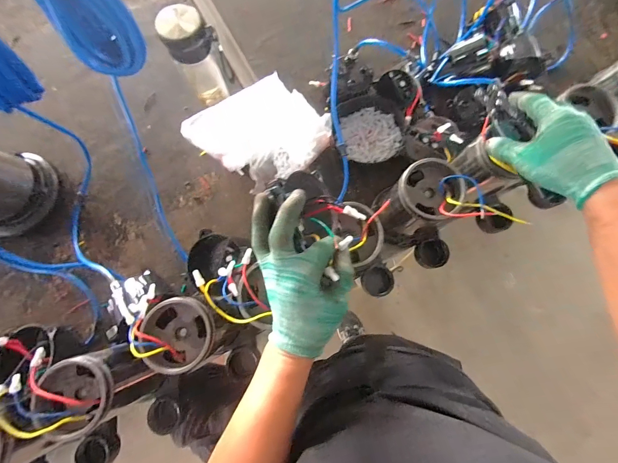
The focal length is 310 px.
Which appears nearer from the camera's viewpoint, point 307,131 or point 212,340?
point 212,340

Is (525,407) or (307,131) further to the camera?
(525,407)

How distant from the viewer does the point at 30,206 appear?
0.562 m

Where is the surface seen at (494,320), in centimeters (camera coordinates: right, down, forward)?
(75.8, 36.0, 124.8)

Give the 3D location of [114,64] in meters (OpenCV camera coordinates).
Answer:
(-0.196, -0.169, 0.306)

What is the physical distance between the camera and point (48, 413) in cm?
38.2

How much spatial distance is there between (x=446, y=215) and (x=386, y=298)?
98.0 cm

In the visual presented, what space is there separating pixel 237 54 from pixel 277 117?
0.209m

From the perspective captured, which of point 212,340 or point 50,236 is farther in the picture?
point 50,236

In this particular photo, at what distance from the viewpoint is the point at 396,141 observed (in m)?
0.599

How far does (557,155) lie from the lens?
32.0 cm

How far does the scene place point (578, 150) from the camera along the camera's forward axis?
0.312m

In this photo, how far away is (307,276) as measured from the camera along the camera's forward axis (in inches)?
12.16

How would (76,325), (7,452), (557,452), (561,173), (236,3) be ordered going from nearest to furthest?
1. (561,173)
2. (7,452)
3. (76,325)
4. (236,3)
5. (557,452)

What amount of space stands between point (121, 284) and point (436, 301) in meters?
1.200

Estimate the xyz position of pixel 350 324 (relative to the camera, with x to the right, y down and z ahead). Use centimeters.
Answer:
(17.1, 37.3, 124.9)

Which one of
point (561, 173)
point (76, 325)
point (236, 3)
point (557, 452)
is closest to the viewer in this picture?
point (561, 173)

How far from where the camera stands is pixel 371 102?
0.617 m

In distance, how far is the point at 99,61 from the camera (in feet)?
0.971

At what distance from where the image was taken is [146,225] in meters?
0.600

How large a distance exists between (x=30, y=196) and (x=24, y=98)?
0.327 m

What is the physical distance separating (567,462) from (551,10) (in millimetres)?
1415

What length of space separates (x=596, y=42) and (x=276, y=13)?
723 mm
